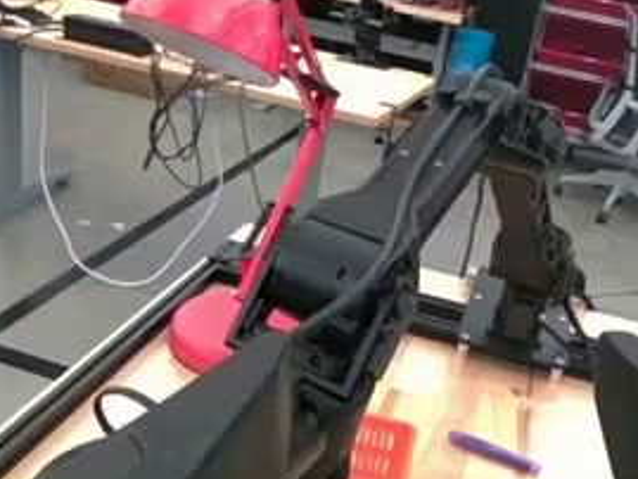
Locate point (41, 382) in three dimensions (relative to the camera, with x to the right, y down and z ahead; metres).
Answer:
(-0.737, 0.384, 2.113)

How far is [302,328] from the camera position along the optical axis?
1.265ft

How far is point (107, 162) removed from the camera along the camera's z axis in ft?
11.96

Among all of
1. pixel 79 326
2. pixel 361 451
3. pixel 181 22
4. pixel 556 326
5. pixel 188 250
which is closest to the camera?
pixel 181 22

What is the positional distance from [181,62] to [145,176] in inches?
55.59

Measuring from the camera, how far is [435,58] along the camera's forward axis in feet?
13.65

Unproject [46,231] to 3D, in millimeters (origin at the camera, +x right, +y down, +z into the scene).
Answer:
(-1007, -30, 2940)

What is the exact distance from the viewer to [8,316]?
2.39 metres

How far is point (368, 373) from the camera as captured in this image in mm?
400

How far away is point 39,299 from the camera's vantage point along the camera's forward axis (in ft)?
8.18

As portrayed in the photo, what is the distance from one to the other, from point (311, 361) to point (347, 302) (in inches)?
1.58

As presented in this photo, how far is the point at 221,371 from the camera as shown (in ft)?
0.30

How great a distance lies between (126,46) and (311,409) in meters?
2.06

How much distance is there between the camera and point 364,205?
44.7 centimetres

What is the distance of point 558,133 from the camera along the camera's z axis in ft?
1.91

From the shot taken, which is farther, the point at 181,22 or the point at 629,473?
the point at 181,22

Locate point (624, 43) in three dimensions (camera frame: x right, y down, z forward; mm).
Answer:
(1647, -1052, 4003)

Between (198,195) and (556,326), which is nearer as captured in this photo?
(556,326)

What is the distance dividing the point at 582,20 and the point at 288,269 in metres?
4.11

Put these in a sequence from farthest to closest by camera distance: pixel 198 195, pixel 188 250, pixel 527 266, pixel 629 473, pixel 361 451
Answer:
pixel 198 195 > pixel 188 250 > pixel 527 266 > pixel 361 451 > pixel 629 473

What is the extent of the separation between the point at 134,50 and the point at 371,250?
201.0 centimetres

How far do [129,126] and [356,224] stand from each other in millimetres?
3893

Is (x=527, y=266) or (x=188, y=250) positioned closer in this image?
(x=527, y=266)
